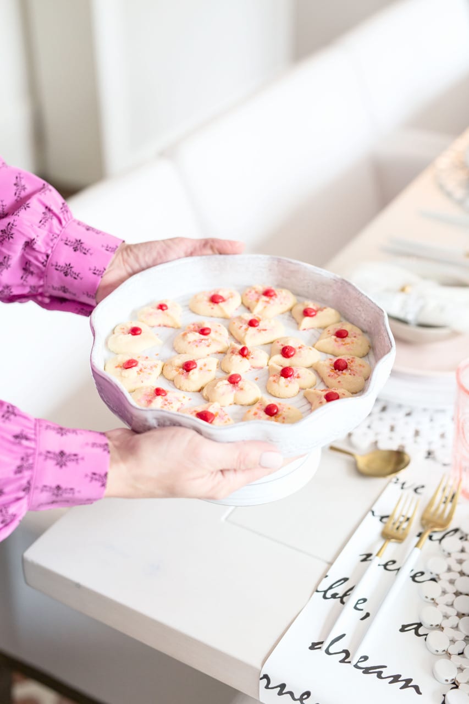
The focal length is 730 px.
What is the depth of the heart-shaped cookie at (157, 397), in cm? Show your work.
Edge pixels: (131, 395), (189, 402)
Actual size ≈ 6.6 cm
Size in pixels = √((189 − 131)² + (402 − 395)²) = 58 px
Distance from the camera = focal length × actual size ÷ size in pixels = 730 × 6.6 ÷ 58 = 83.1 cm
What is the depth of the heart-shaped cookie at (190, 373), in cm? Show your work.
Edge pixels: (162, 372), (215, 375)
Actual size ≈ 6.3 cm
Size in pixels = √((215 − 162)² + (375 − 372)²) = 53 px
Distance from the camera = focal length × actual size ÷ size in pixels = 730 × 6.3 ÷ 53 = 86.8 cm
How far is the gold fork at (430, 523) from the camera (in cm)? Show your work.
Edge pixels: (450, 476), (356, 662)
Actual size ≈ 24.7 cm
Size in pixels = √((450 − 356)² + (662 − 476)²) = 208 px
Distance from the camera = focal length × actual size ÷ size in pixels = 730 × 24.7 ÷ 208 = 86.7 cm
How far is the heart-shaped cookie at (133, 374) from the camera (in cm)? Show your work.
Edge pixels: (104, 369), (161, 372)
Actual size ≈ 6.6 cm
Size in pixels = √((161 − 104)² + (372 − 369)²) = 57 px
Distance from the camera = focal length × actual size ÷ size in pixels = 730 × 6.6 ÷ 57 = 84.5 cm
